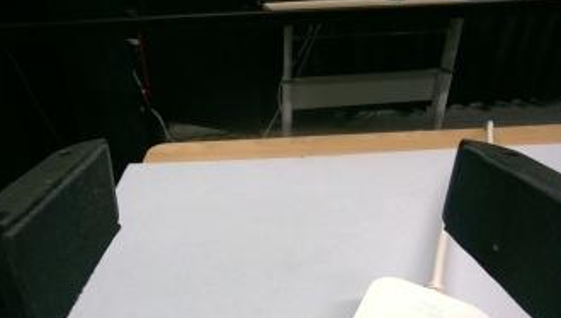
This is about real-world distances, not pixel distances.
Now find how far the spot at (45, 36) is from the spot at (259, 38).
approx 39.8 in
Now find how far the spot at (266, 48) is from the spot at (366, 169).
approx 62.2 in
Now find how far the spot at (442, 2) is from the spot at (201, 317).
approx 49.4 in
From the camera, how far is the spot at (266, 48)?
It's about 74.6 in away.
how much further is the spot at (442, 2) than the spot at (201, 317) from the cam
Around 37.7 in, I think.
